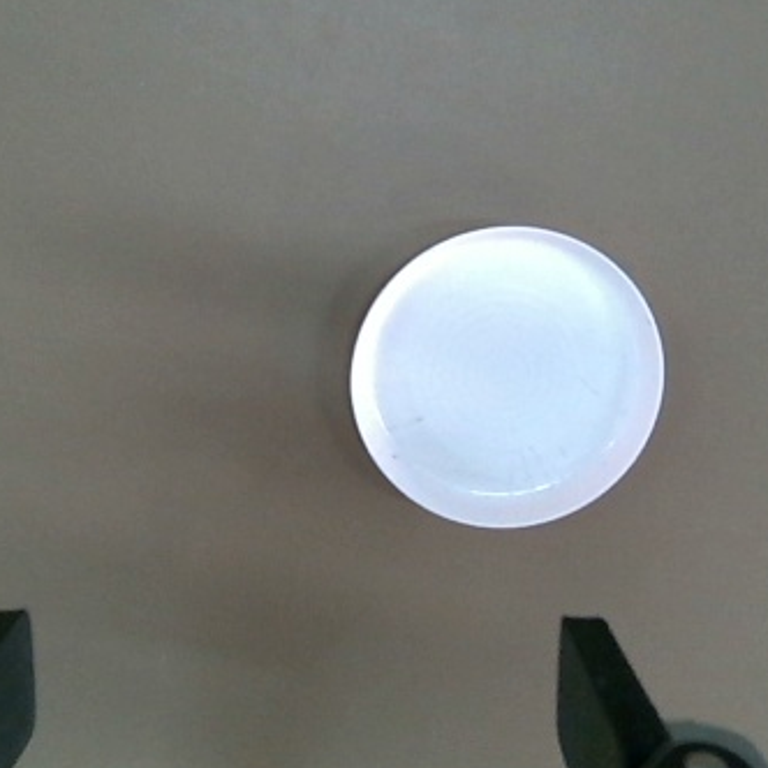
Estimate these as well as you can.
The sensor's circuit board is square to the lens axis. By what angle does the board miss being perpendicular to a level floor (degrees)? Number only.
73
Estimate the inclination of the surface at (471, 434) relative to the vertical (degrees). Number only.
90
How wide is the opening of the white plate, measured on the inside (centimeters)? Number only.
17.1
